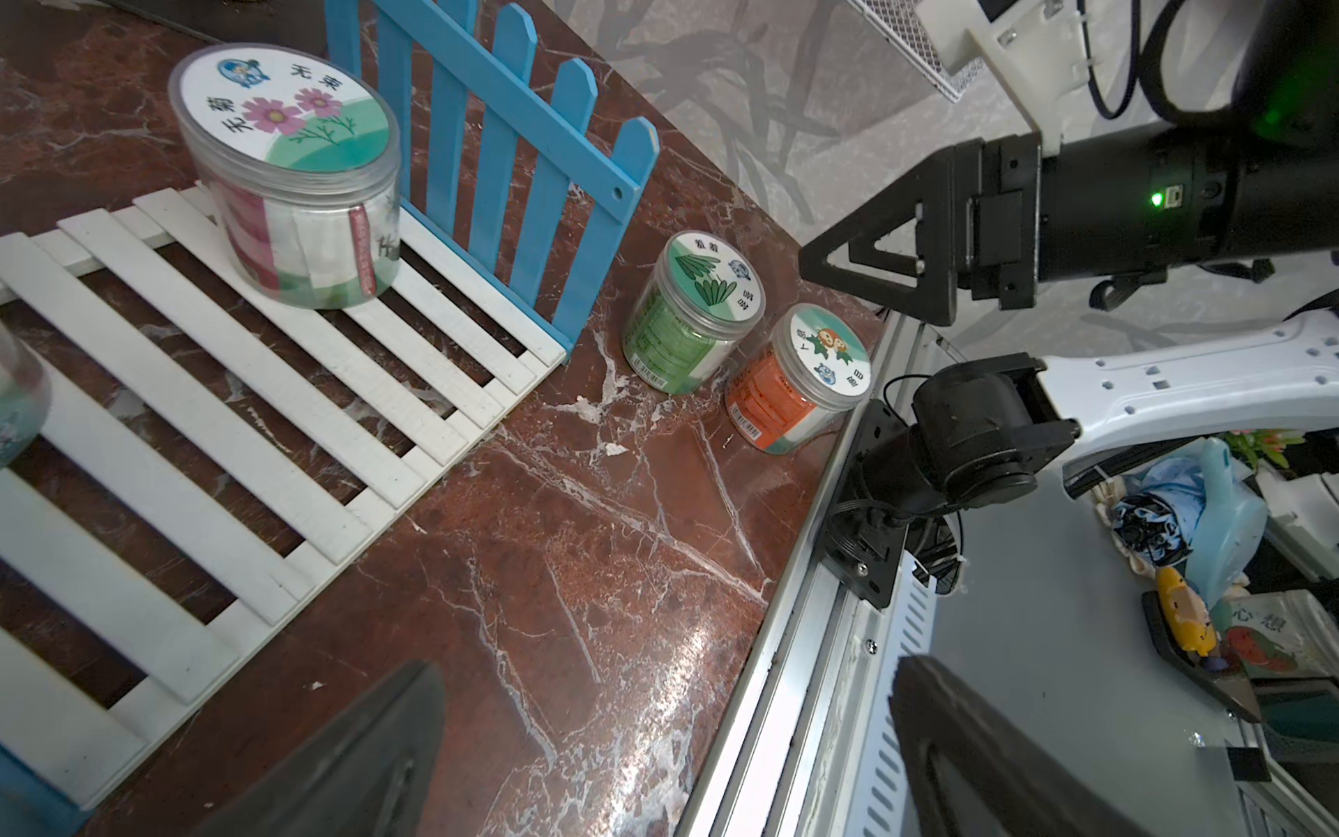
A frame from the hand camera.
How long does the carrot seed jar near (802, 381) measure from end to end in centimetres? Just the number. 11.5
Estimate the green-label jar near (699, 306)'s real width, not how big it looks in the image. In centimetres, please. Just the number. 7.4
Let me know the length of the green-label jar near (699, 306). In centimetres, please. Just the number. 11.4
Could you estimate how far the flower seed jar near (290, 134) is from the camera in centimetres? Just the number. 20.9
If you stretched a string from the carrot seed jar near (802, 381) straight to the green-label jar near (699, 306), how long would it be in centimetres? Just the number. 8.9
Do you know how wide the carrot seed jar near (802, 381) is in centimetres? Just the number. 7.3
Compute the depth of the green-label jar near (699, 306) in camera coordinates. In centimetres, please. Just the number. 31.2
